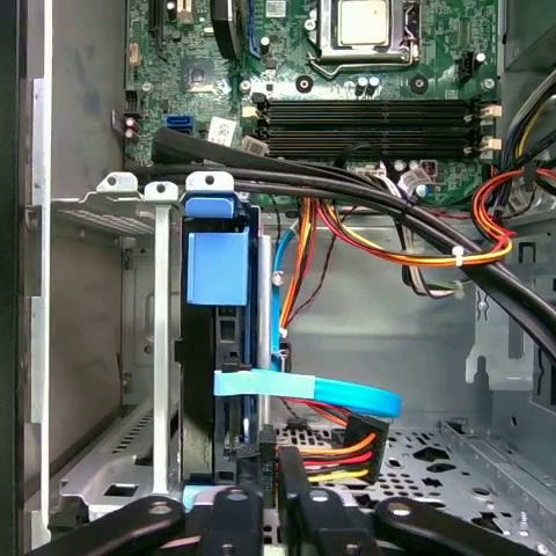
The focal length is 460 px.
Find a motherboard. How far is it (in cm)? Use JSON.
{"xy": [304, 70], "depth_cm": 30.3}
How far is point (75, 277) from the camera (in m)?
0.242
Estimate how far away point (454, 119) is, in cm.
29.1
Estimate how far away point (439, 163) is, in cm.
29.8
